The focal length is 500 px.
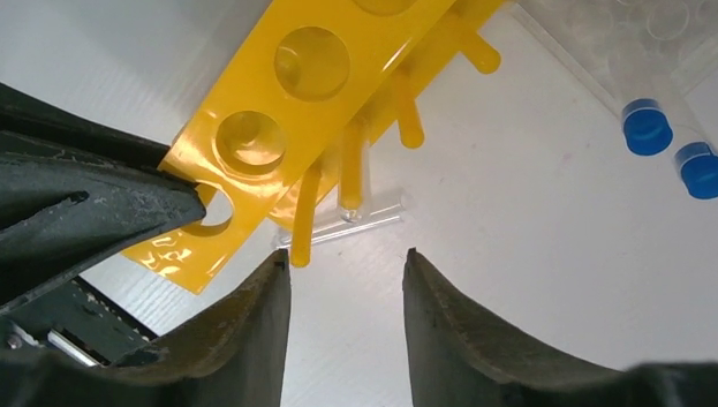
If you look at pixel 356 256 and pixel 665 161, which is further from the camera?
pixel 356 256

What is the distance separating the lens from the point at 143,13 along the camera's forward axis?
0.791 ft

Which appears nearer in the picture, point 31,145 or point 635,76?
point 31,145

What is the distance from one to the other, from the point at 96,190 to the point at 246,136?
0.048 metres

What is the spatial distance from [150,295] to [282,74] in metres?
0.221

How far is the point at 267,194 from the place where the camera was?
0.528ft

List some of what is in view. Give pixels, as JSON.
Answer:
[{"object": "small clear glass tube", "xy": [353, 216]}]

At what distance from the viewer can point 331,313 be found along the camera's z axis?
0.985 feet

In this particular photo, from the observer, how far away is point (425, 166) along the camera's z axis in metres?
0.256

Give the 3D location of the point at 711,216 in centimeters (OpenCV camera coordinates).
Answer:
(17.6, 0.6, 24.8)

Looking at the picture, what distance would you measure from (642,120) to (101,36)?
0.245 m

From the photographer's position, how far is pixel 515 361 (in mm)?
71

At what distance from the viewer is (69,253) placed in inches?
6.30

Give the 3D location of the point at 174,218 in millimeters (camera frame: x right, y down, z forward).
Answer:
(-61, 5, 164)

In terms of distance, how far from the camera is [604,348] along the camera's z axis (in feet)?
0.942

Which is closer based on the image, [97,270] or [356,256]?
[356,256]

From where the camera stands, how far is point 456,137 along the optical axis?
24.8 centimetres

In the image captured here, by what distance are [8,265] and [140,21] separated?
0.140 meters
